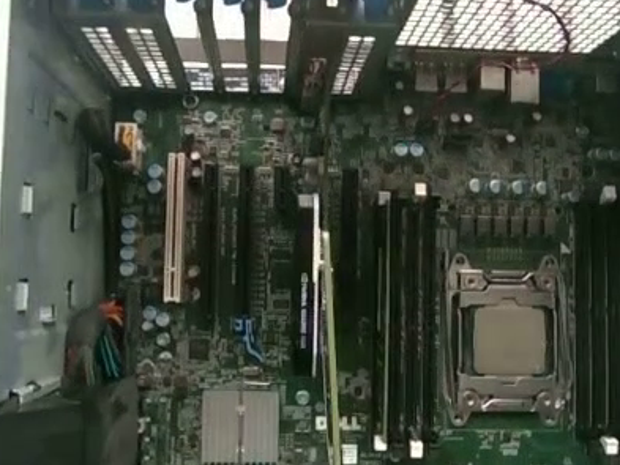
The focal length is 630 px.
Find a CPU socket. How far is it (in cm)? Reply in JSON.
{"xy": [507, 325], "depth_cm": 37.0}
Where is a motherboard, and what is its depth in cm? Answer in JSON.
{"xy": [450, 199], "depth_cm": 38.0}
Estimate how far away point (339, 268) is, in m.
0.373
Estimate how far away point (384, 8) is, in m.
0.269
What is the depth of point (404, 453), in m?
0.363
